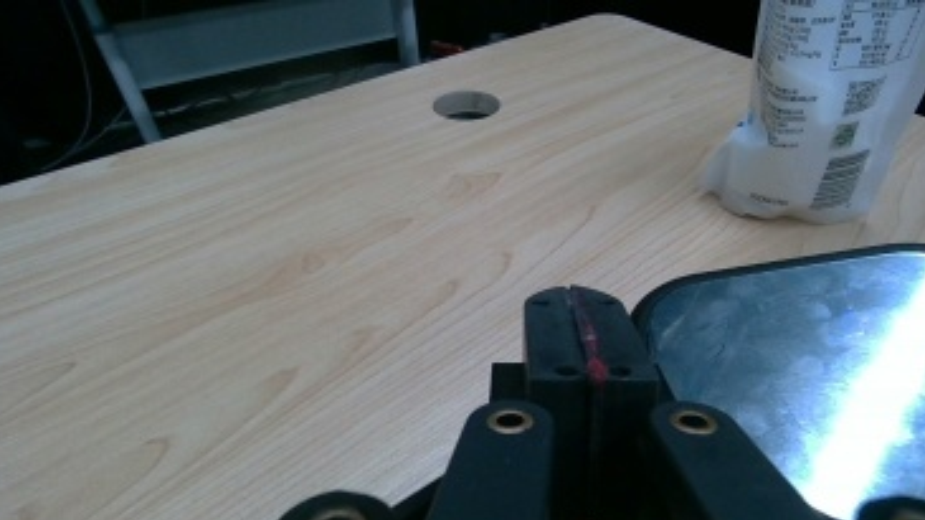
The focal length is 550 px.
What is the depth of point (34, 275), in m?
0.26
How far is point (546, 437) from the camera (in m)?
0.07
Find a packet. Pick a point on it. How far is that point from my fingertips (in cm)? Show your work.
Where the fingertips would meet: at (561, 341), depth ≈ 11.4 cm
Packet: at (847, 54), depth ≈ 23.7 cm
Forward = object depth - fingertip depth = 23.7 - 11.4 = 12.3 cm
Right of the fingertips ≈ 13.5 cm
Down from the fingertips ≈ -11.6 cm
Distance = √(forward² + right² + down²) = √(12.3² + 13.5² + (-11.6)²) = 21.6 cm
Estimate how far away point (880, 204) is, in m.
0.32
